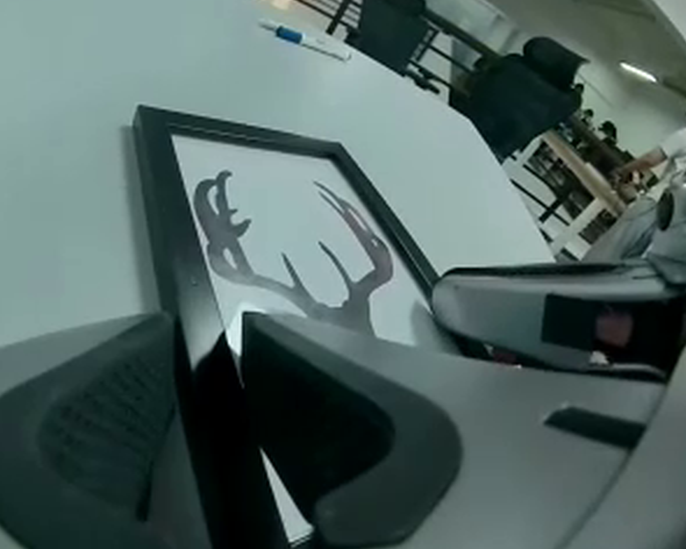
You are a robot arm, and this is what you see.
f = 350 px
Find the depth of the spot at pixel (236, 84).
Answer:
Approximately 24.9cm.
What distance is the spot at pixel (454, 350) from the camera at?
Answer:
Approximately 19.6cm.
The spot at pixel (431, 250) closer than 40cm to the lens? Reply YES or NO.
Answer:
YES.
What depth does the camera see the spot at pixel (463, 143) at?
Answer:
Approximately 55.4cm.
Compute the depth of the spot at pixel (419, 366) in camera coordinates.
Answer:
Approximately 9.0cm.
quick check: the spot at pixel (501, 136) or the spot at pixel (389, 40) closer to cam?
Answer:
The spot at pixel (501, 136).
